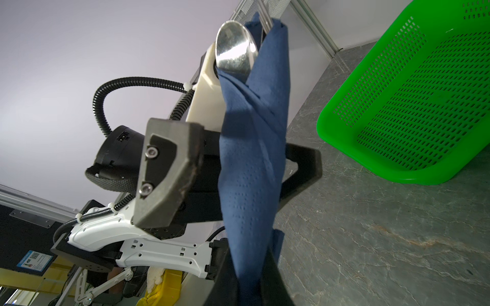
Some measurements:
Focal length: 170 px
Query: How far should you strafe to line up with the green basket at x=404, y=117? Tell me briefly.
Result: Roughly 33.3 centimetres to the right.
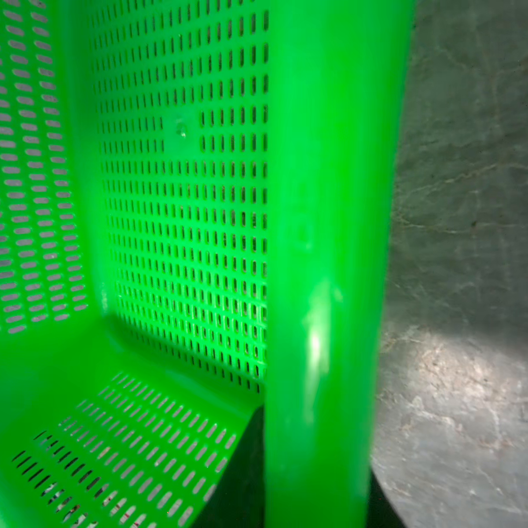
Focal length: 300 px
Query: How far should you strafe to line up with the green basket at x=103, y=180? Tell me briefly.
Result: Roughly 13.1 centimetres to the left.
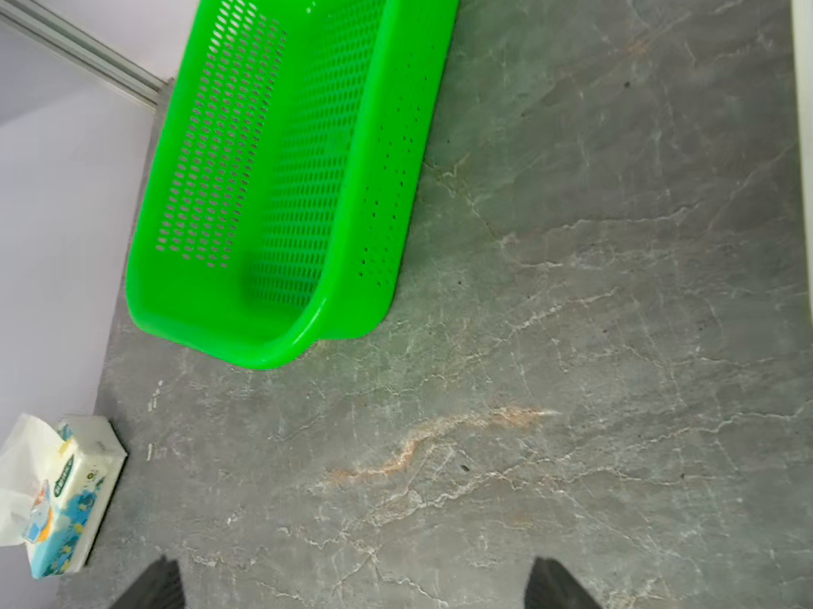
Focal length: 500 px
Query: How far should you strafe to line up with the green basket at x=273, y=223? Tell me briefly.
Result: Roughly 7.0 centimetres to the left.
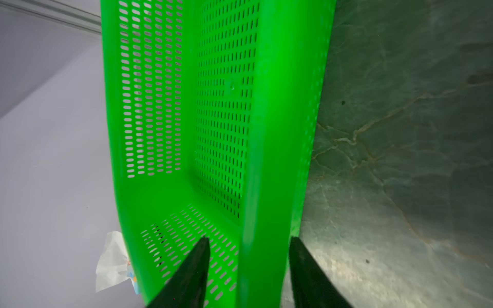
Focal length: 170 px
Query: How far should you strafe to line up with the green basket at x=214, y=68? Tell me briefly.
Result: Roughly 4.0 centimetres to the left.
